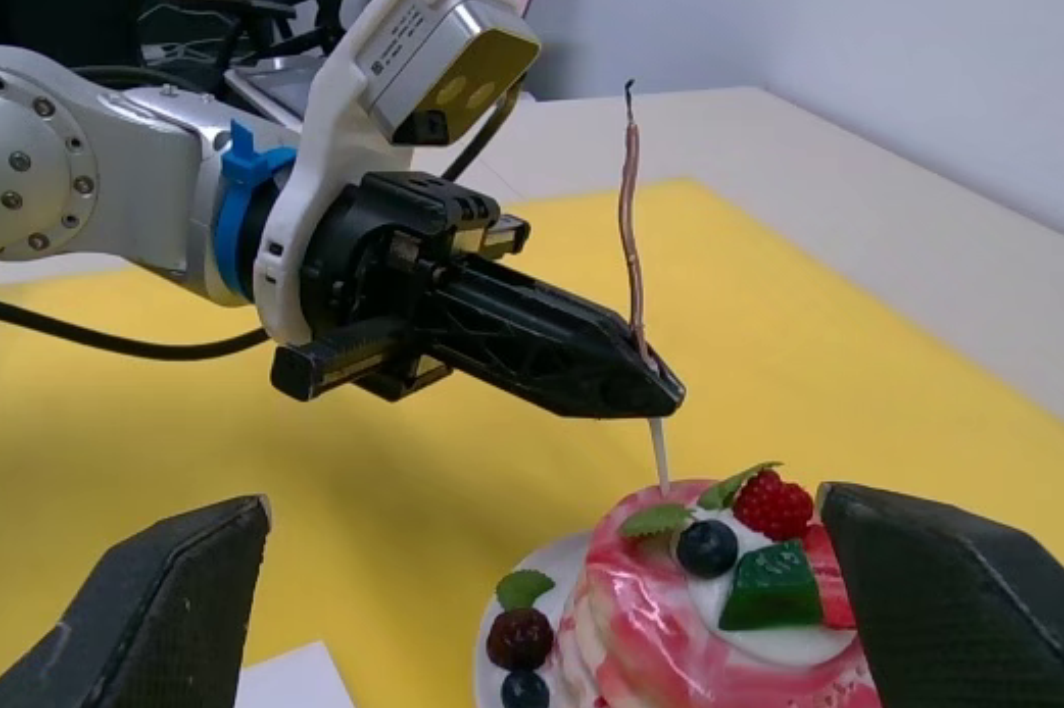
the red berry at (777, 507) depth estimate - 20.3 cm
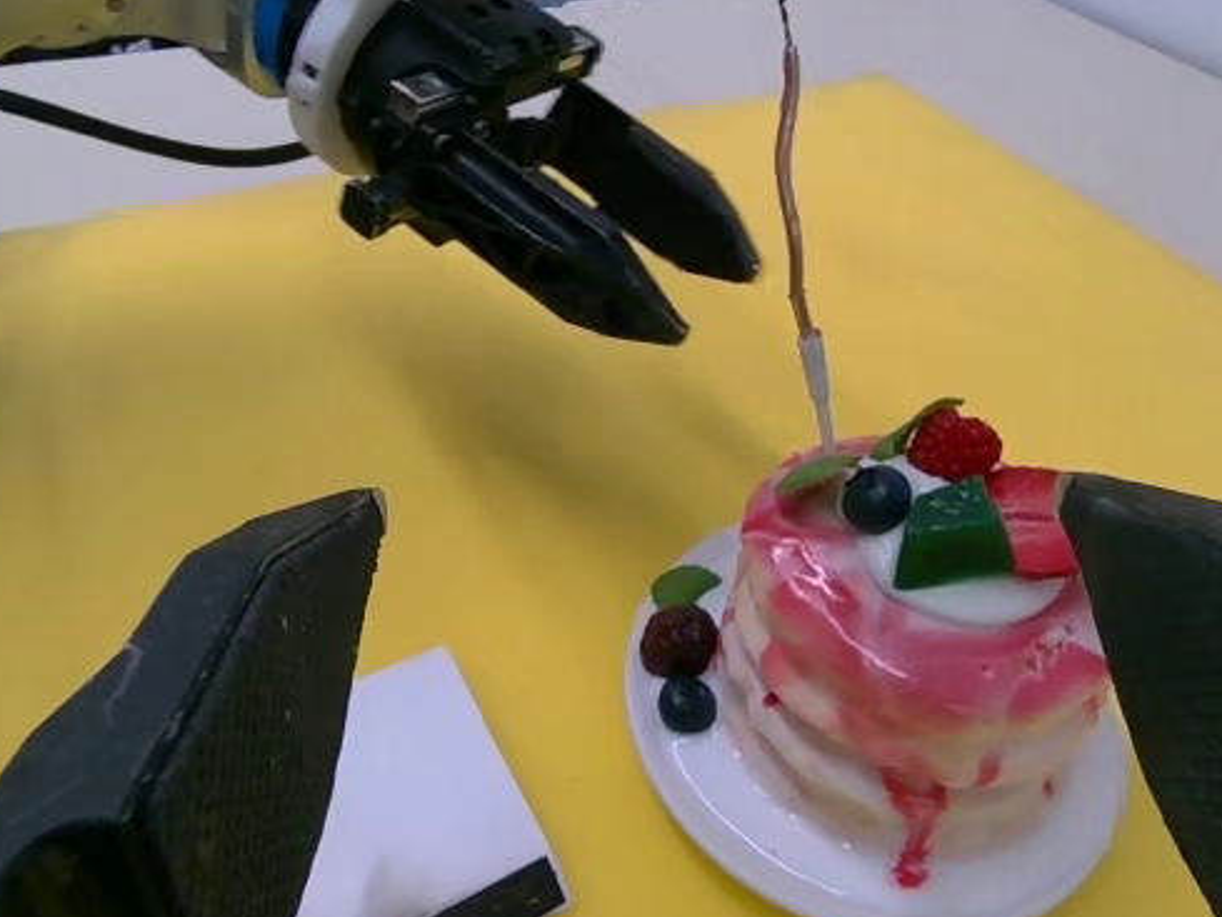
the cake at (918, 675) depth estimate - 19.0 cm
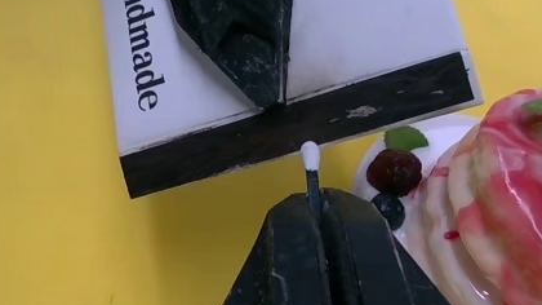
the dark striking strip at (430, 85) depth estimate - 10.9 cm
